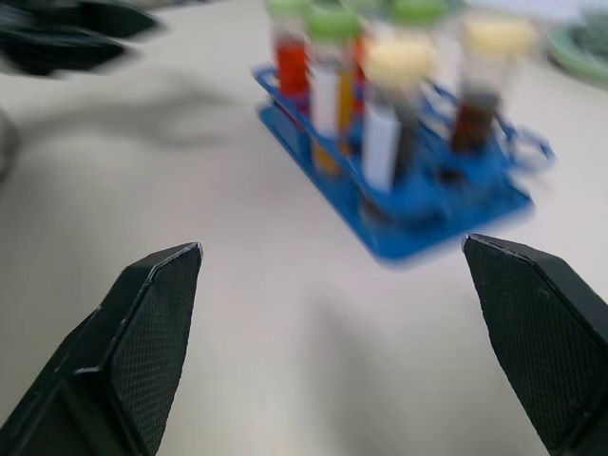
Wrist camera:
1. Report the depth value at the surface at (586, 76). In inches, please. Answer in JSON.
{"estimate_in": 16.8}
2. What depth does the camera see the surface at (483, 308) at in inches? Answer in JSON.
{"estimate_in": 3.6}
3. Which lies at a shorter distance from the camera: the surface at (315, 159) or the surface at (148, 332)? Answer in JSON.
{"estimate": "surface at (148, 332)"}
4. Which is at less depth: the surface at (298, 162) or the surface at (142, 310)? Answer in JSON.
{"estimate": "surface at (142, 310)"}
5. What's the distance from my viewpoint to the surface at (177, 373) in inches? Answer in JSON.
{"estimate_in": 3.2}
